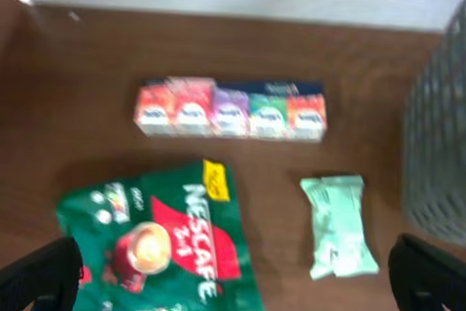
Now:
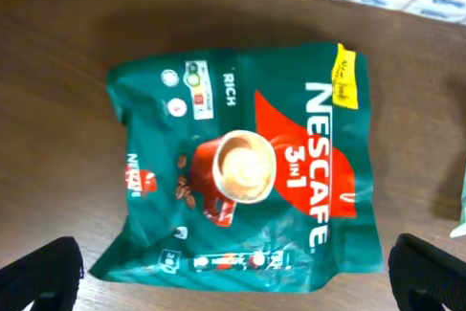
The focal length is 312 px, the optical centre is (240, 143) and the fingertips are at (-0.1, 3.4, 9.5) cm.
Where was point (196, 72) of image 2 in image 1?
[113, 190]
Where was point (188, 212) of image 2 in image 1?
[112, 290]
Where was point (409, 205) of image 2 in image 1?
[281, 262]
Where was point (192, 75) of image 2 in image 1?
[111, 192]
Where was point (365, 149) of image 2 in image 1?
[240, 227]
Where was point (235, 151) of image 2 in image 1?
[143, 238]
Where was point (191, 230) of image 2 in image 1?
[115, 302]
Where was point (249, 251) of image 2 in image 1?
[156, 307]
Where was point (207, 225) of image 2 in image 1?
[126, 295]
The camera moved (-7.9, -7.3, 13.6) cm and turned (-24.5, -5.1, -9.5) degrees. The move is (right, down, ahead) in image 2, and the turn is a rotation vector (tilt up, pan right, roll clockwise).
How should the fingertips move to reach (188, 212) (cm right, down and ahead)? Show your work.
Match in image 1: (112, 290)
Lens distortion: small
Without the rotation = (112, 290) rotated by (24.5, 5.1, 9.5) degrees = (143, 128)
Parallax in y = 128 − 212 = -84 px
Pixels from centre = 128 − 143 = -15 px
Depth = (focal length × move down − pixels from centre × move ahead) ÷ parallax = (312 × (-7.3) − (-15) × 13.6) ÷ (-84) = (-2277.6 − (-204)) ÷ (-84) = -2073.6 ÷ (-84) = 24.7 cm
Right of the camera = (x − centre x) × depth ÷ focal length = (188 − 240) × 24.7 ÷ 312 = -4.1 cm
Down from the camera = (y − centre y) × depth ÷ focal length = (212 − 143) × 24.7 ÷ 312 = 5.5 cm
Offset = (right, down, depth) − fingertips = (-4.1, 5.5, 24.7) − (-0.1, 3.4, 9.5) = (-4.0, 2.1, 15.2) cm
Would the fingertips close on that exact spot? no
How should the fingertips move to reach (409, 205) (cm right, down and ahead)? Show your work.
Match in image 1: (281, 262)
Lens distortion: small
Without the rotation = (281, 262) rotated by (24.5, 5.1, 9.5) degrees = (298, 131)
Parallax in x = 298 − 409 = -111 px
Pixels from centre = 298 − 240 = 58 px
Depth = (focal length × move right − pixels from centre × move ahead) ÷ parallax = (312 × (-7.9) − 58 × 13.6) ÷ (-111) = (-2464.8 − 788.8) ÷ (-111) = -3253.6 ÷ (-111) = 29.3 cm
Right of the camera ≈ 16.0 cm
Down from the camera ≈ 5.9 cm
Offset = (right, down, depth) − fingertips = (16.0, 5.9, 29.3) − (-0.1, 3.4, 9.5) = (16.1, 2.5, 19.8) cm
Would the fingertips close on that exact spot? no
